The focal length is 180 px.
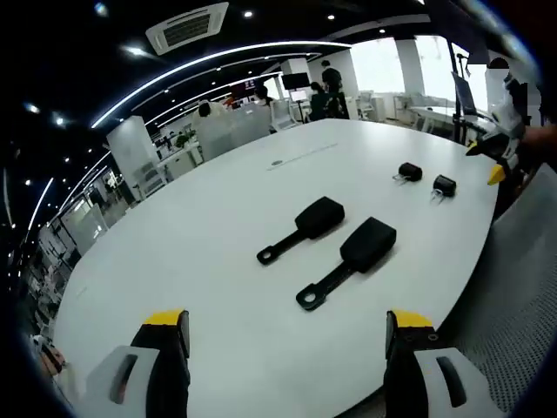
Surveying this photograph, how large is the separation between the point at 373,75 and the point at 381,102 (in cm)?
74.9

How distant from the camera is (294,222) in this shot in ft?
1.01

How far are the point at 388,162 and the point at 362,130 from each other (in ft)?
1.08

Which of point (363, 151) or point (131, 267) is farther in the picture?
point (363, 151)

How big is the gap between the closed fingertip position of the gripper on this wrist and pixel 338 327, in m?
0.09

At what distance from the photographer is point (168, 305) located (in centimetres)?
23.4

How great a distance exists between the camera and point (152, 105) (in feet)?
11.94

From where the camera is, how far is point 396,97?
2957 millimetres

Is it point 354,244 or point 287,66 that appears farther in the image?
point 287,66

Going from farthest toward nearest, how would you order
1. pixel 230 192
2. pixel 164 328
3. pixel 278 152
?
1. pixel 278 152
2. pixel 230 192
3. pixel 164 328

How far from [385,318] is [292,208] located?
24.1 cm

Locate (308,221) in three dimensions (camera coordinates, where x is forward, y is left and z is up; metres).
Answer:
(0.272, -0.031, 0.004)

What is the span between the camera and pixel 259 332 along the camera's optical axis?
0.601 feet

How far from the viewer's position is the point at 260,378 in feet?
0.46

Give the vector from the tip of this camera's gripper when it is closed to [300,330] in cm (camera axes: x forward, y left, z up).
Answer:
(6.0, -1.0, -5.6)

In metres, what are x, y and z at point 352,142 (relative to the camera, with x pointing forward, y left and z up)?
(0.533, -0.211, 0.265)

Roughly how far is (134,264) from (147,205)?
1.346 ft

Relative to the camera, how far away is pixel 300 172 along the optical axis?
443 millimetres

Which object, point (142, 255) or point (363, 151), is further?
point (363, 151)

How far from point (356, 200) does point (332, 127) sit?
1.875ft

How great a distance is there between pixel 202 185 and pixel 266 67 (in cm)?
618.9

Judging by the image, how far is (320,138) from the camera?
0.63 meters

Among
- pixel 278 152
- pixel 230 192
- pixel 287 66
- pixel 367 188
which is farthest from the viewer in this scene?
pixel 287 66

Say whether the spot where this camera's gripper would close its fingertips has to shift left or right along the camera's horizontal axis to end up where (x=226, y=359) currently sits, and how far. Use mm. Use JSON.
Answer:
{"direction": "left", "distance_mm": 73}

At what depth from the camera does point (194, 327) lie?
0.654ft

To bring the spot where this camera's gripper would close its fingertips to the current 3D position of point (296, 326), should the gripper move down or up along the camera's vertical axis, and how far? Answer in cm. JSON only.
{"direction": "down", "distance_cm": 5.4}

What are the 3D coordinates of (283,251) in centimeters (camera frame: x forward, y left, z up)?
(26.7, 0.6, -3.9)
